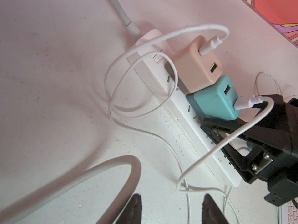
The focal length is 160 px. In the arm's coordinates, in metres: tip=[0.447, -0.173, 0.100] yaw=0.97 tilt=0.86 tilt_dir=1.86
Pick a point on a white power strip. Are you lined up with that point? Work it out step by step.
White power strip: pixel (187, 120)
Going straight down, the gripper lands at: (122, 177)
Gap right in the image ≈ 0.066 m
Gap up in the image ≈ 0.055 m
Image right, in the arm's axes = (cos(yaw), sin(yaw)) = (cos(0.97), sin(0.97)) = (0.565, 0.825)
Image up, in the arm's axes = (-sin(yaw), cos(yaw)) = (-0.825, 0.565)
Move = gap right · image right + gap up · image up = 0.066 · (0.565, 0.825) + 0.055 · (-0.825, 0.565) = (-0.008, 0.086) m
Target = tip + move = (0.447, -0.173) + (-0.008, 0.086) = (0.439, -0.087) m
Length of the move = √((-0.008)² + 0.086²) = 0.086 m
Lined up (within 0.02 m)? 0.086 ≥ 0.02, so no
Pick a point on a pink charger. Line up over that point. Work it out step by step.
Pink charger: pixel (195, 68)
Going straight down, the gripper lands at: (122, 177)
Gap right in the image ≈ 0.042 m
Gap up in the image ≈ 0.097 m
Image right, in the arm's axes = (cos(yaw), sin(yaw)) = (cos(0.97), sin(0.97)) = (0.565, 0.825)
Image up, in the arm's axes = (-sin(yaw), cos(yaw)) = (-0.825, 0.565)
Move = gap right · image right + gap up · image up = 0.042 · (0.565, 0.825) + 0.097 · (-0.825, 0.565) = (-0.056, 0.089) m
Target = tip + move = (0.447, -0.173) + (-0.056, 0.089) = (0.391, -0.084) m
Length of the move = √((-0.056)² + 0.089²) = 0.105 m
Lined up already (within 0.02 m)? 0.105 ≥ 0.02, so no
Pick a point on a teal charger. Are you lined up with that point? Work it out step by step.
Teal charger: pixel (212, 103)
Going straight down, the gripper lands at: (122, 177)
Gap right in the image ≈ 0.072 m
Gap up in the image ≈ 0.070 m
Image right, in the arm's axes = (cos(yaw), sin(yaw)) = (cos(0.97), sin(0.97)) = (0.565, 0.825)
Image up, in the arm's axes = (-sin(yaw), cos(yaw)) = (-0.825, 0.565)
Move = gap right · image right + gap up · image up = 0.072 · (0.565, 0.825) + 0.070 · (-0.825, 0.565) = (-0.017, 0.099) m
Target = tip + move = (0.447, -0.173) + (-0.017, 0.099) = (0.430, -0.074) m
Length of the move = √((-0.017)² + 0.099²) = 0.100 m
Lined up (within 0.02 m)? 0.100 ≥ 0.02, so no
